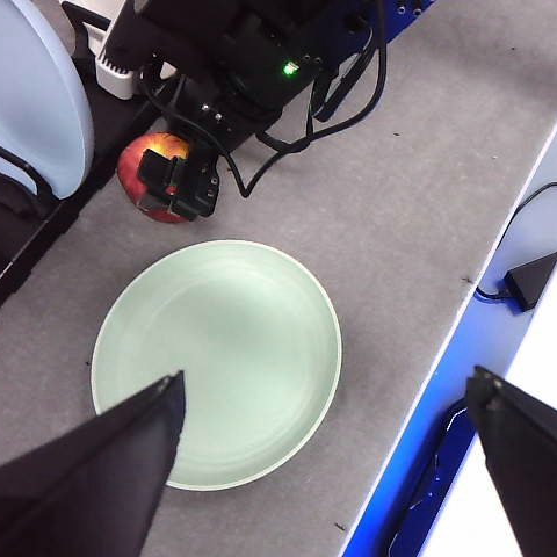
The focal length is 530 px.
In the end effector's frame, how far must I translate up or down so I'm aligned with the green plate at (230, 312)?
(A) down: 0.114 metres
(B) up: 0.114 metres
A
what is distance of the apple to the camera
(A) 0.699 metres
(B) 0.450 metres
B
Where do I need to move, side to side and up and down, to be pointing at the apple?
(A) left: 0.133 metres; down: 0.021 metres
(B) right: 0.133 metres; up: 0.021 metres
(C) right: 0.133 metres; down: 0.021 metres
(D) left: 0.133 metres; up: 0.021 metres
D
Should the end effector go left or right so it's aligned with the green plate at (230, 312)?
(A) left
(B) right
A
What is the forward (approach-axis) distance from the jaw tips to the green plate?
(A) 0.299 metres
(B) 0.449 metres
A
